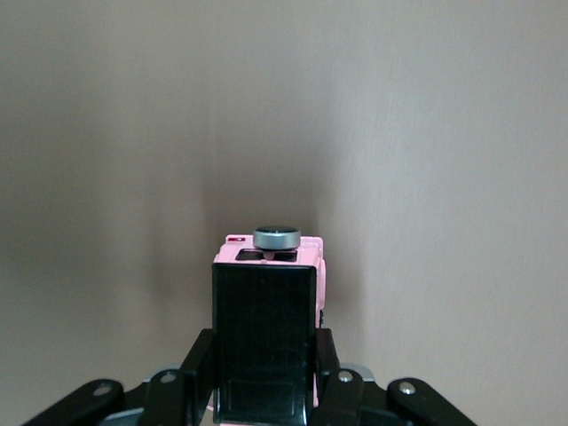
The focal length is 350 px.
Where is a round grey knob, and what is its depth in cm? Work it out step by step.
Pixel: (267, 237)
Edges: (253, 238), (299, 238)
Size in the image = 299 - 253 = 46 px
Actual size: about 1.9 cm
Depth = focal length * actual size / size in the image = 350 * 1.9 / 46 = 14.5 cm
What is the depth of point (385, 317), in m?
0.182
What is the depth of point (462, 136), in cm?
17.0
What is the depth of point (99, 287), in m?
0.192
